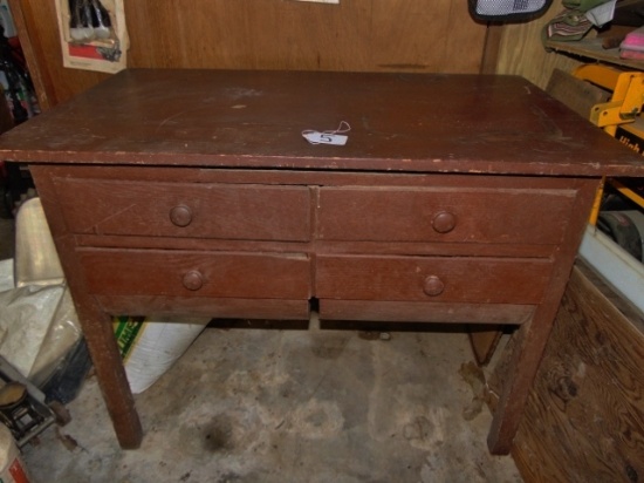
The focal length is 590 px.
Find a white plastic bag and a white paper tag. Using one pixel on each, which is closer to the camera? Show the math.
White plastic bag: at (153, 345), depth ~ 143.2 cm
White paper tag: at (328, 135), depth ~ 97.1 cm
Compare the depths: 97.1 < 143.2
Closer to the camera: white paper tag
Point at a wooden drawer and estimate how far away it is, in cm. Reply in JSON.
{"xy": [186, 210], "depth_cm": 97.4}
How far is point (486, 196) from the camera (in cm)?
95.4
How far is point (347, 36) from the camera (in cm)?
138.0
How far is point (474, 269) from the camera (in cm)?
102.4
